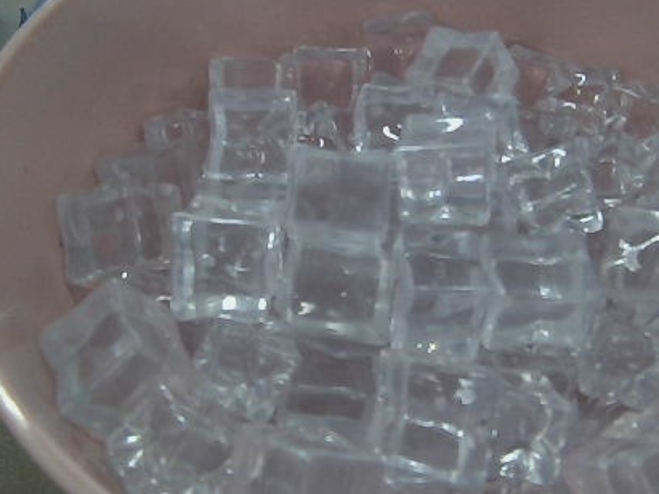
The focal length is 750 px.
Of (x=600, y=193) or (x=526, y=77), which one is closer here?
(x=600, y=193)

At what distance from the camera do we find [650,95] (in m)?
0.209

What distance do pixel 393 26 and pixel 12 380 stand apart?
0.528 ft

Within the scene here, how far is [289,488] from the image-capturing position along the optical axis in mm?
138

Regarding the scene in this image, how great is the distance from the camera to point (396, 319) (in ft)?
0.561

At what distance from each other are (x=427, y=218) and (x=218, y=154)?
0.057m

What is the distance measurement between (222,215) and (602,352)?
0.093 meters

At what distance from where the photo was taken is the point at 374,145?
202 millimetres

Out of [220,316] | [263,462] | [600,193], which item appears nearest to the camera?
[263,462]

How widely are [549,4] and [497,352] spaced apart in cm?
11.4

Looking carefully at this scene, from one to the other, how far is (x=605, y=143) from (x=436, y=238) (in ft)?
0.196

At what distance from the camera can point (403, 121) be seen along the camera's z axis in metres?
0.204

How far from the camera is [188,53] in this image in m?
0.220

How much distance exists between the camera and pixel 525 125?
0.701ft

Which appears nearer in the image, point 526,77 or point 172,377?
point 172,377

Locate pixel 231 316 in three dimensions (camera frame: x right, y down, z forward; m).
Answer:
(-0.022, 0.016, 0.168)

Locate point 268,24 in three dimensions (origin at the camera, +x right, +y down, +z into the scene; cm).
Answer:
(-1.9, -6.9, 23.0)

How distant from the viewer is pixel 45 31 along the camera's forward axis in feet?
0.602

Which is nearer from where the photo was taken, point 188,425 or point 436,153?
point 188,425

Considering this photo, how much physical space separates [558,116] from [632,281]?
60 millimetres

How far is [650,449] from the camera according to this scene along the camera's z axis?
141mm

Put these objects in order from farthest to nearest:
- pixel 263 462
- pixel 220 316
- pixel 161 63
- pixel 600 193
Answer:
pixel 161 63
pixel 600 193
pixel 220 316
pixel 263 462

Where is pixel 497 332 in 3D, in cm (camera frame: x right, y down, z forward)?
(3.9, 2.0, 17.1)
